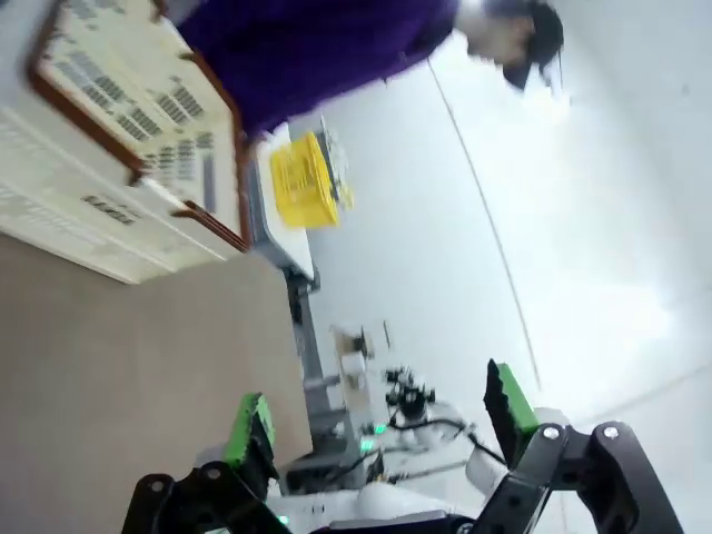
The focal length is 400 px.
[request] Quick one: depth of the Shopping basket near column 303, row 184? Answer in a sentence.
[reply] The picture puts the Shopping basket near column 303, row 184 at a depth of 1.5 metres.
[request] Quick one: depth of the spot at column 415, row 221? Answer in a sentence.
[reply] The picture puts the spot at column 415, row 221 at a depth of 4.4 metres.
[request] Quick one: depth of the spot at column 298, row 485? Answer in a sentence.
[reply] The picture puts the spot at column 298, row 485 at a depth of 2.7 metres.
[request] Quick one: depth of the spot at column 279, row 388? Answer in a sentence.
[reply] The picture puts the spot at column 279, row 388 at a depth of 1.1 metres.
